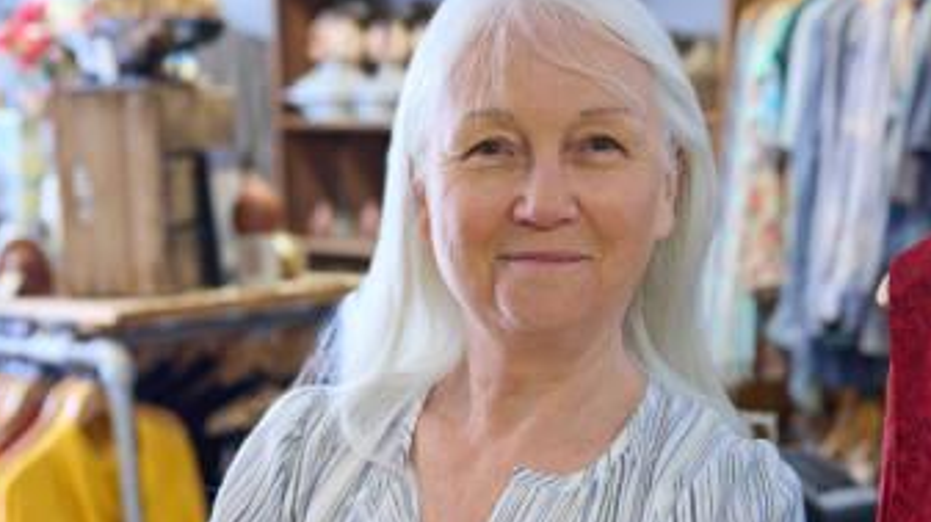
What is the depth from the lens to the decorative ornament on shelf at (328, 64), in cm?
467.6
